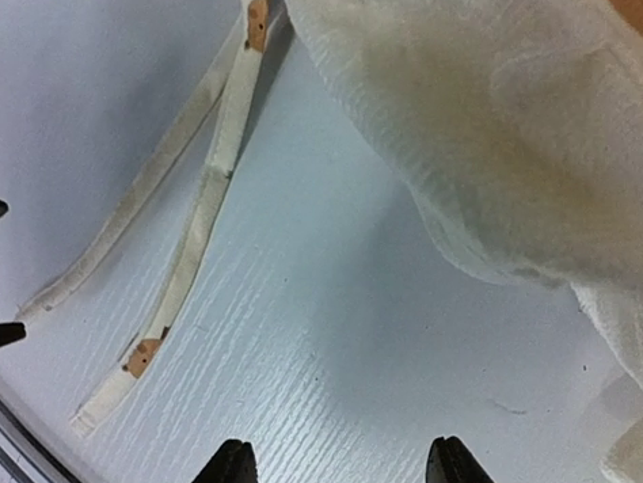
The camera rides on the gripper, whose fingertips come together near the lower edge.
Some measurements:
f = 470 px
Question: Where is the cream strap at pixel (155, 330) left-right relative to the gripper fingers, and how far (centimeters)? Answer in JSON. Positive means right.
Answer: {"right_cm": -7.8}

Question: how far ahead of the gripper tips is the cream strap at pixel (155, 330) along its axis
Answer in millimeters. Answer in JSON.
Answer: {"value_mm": 81}

